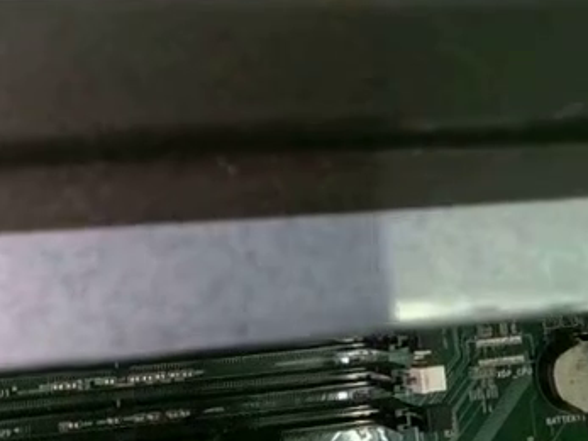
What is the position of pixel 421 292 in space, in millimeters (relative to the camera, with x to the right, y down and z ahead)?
(7, 4, 38)

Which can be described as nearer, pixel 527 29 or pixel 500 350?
pixel 527 29

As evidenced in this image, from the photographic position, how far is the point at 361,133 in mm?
37

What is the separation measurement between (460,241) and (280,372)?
0.502 feet

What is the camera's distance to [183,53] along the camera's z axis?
0.110 ft

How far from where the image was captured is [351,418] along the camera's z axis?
0.190 m

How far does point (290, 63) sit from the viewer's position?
1.40 inches

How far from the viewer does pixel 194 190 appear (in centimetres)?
3.5

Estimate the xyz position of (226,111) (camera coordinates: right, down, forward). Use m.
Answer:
(-0.004, -0.006, 0.034)

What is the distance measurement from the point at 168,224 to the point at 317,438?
16.5 centimetres

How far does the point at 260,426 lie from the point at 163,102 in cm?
16.2

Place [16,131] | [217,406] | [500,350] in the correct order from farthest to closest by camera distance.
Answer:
[500,350]
[217,406]
[16,131]

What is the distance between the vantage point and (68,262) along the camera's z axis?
32mm

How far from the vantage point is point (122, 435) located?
0.173 m

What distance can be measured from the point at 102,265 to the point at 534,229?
0.024 meters

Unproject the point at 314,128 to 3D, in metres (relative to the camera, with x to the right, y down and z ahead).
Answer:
(0.001, -0.005, 0.036)

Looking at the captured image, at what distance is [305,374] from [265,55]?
161mm

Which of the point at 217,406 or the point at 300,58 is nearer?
the point at 300,58

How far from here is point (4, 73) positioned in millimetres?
31

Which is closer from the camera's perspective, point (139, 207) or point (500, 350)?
point (139, 207)

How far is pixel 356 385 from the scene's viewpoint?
0.625 ft

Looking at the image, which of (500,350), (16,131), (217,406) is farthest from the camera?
(500,350)
